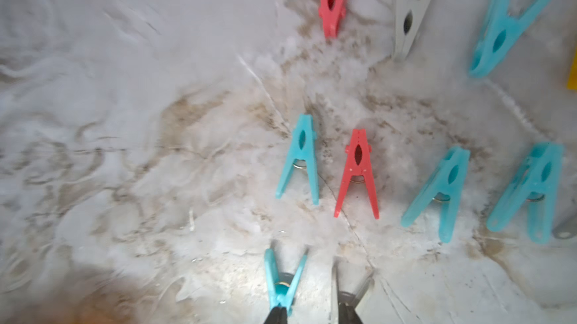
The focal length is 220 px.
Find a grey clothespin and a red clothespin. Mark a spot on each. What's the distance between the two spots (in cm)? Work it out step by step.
Grey clothespin: pixel (405, 13), depth ≈ 12.6 cm
Red clothespin: pixel (332, 11), depth ≈ 13.1 cm
Gap across the image ≈ 4.1 cm
Depth gap = 13.1 - 12.6 = 0.5 cm
Distance = √(gap across the image² + depth gap²) = √(4.1² + 0.5²) = 4.1 cm
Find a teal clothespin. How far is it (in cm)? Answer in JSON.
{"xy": [442, 188], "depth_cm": 13.6}
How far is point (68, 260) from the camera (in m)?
0.20
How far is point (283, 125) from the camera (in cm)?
15.5
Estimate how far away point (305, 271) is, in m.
0.17
